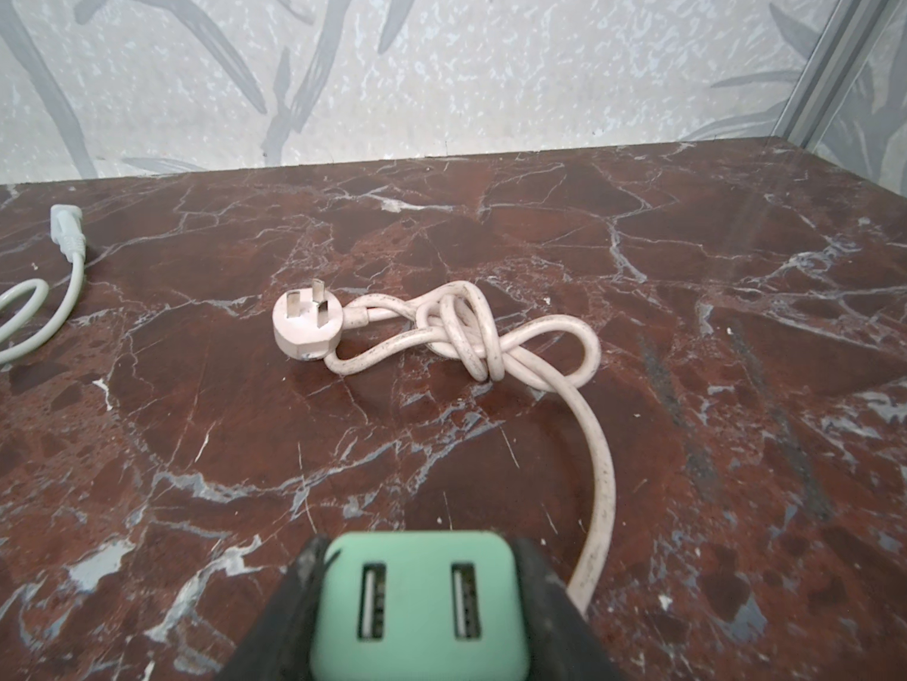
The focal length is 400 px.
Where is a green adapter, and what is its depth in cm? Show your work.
Pixel: (418, 607)
Edge pixels: (318, 606), (521, 606)
Size in pixels = 521 − 318 = 203 px
True size ≈ 3.9 cm
Distance = focal length × true size / size in pixels = 400 × 3.9 / 203 = 7.7 cm
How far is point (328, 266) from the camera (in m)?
0.293
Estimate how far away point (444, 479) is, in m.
0.175
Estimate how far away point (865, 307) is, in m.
0.246
